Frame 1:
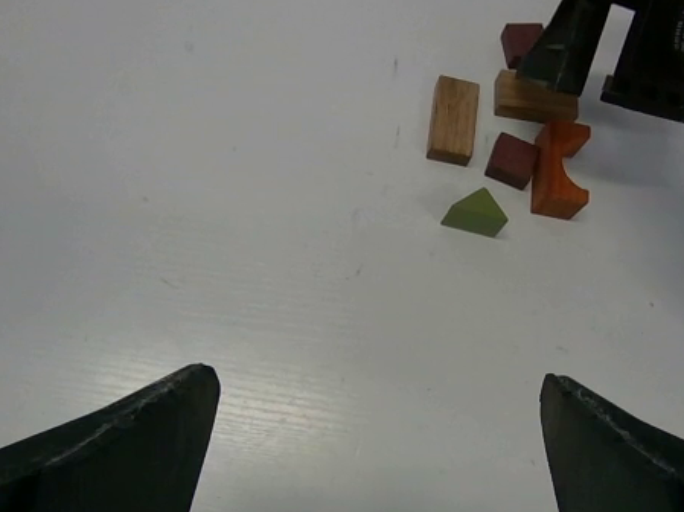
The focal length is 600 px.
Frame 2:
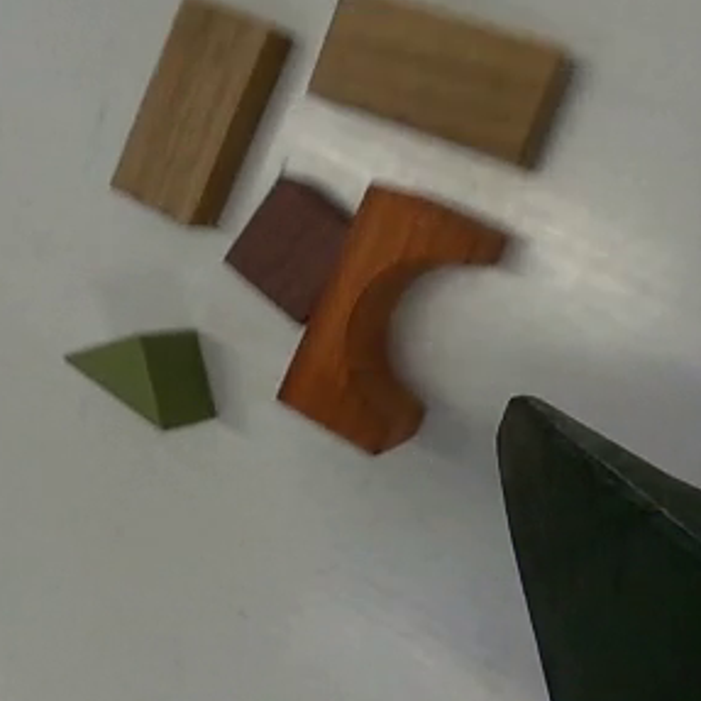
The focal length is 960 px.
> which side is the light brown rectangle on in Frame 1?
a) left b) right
b)
